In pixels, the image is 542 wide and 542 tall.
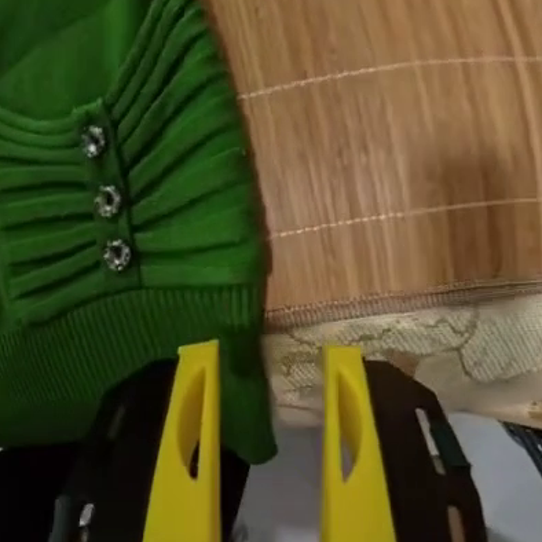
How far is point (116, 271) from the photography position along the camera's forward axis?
21.5cm

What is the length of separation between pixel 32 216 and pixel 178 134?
0.11 metres

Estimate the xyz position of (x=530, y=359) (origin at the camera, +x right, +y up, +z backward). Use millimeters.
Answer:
(157, -45, -197)

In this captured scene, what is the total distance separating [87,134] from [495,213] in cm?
22.8

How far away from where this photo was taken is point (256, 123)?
20.2cm

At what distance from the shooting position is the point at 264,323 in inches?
8.74

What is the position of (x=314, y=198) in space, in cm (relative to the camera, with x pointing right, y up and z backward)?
(2.3, 3.9, -20.5)

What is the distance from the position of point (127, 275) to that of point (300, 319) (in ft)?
0.34

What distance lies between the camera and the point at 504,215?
185mm

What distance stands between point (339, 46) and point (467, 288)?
0.14m

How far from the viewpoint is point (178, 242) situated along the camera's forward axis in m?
0.21

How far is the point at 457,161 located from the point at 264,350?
15.1cm

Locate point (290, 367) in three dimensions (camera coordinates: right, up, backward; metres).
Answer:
(0.012, -0.058, -0.226)

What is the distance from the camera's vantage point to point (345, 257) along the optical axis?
0.21 meters

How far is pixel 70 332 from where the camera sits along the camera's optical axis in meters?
0.23

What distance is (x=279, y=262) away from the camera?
0.702ft

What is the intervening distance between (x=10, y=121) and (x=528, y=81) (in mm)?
304

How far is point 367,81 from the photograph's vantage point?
18.8 centimetres
